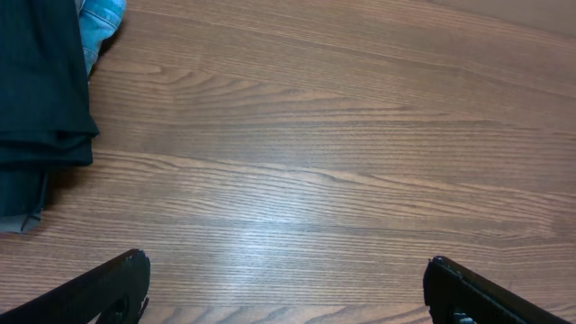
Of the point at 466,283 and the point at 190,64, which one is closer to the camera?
the point at 466,283

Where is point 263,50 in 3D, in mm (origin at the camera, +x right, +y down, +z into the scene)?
(-38, -164, 428)

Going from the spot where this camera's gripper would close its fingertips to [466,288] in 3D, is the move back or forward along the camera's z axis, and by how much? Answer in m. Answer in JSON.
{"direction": "back", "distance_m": 0.021}

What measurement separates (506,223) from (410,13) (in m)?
0.398

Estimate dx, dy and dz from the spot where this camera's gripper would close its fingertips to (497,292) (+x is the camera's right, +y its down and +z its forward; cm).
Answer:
(5.0, -0.4, -2.8)

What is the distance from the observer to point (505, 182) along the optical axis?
1.493 feet

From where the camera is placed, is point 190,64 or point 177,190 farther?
point 190,64

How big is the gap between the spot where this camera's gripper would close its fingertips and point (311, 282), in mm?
259

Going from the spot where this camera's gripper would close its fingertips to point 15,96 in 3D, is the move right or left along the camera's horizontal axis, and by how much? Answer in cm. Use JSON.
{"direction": "left", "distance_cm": 19.1}

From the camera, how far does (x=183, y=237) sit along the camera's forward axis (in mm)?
315

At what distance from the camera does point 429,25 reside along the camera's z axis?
543 millimetres

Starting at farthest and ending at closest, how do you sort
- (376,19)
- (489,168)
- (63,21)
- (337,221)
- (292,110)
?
(376,19)
(489,168)
(292,110)
(337,221)
(63,21)

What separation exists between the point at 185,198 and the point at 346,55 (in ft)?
1.068

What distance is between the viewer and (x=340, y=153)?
0.400m

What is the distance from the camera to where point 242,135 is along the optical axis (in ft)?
1.224

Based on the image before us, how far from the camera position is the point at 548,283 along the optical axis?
0.409 m

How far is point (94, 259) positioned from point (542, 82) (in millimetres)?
788

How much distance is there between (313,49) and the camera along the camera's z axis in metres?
0.453

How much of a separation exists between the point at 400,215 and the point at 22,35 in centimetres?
42.1

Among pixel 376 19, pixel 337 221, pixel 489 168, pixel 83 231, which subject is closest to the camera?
pixel 83 231

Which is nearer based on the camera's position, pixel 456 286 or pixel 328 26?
pixel 456 286

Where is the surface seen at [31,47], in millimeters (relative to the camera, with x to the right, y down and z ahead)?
(-193, -87, 217)

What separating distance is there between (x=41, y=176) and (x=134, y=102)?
14.5 cm

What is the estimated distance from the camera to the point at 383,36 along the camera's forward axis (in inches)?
19.74

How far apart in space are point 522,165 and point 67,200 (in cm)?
64.0

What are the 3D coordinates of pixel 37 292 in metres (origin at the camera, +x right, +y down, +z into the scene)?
(-0.232, 0.120, 0.267)

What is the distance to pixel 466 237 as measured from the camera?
40.3 centimetres
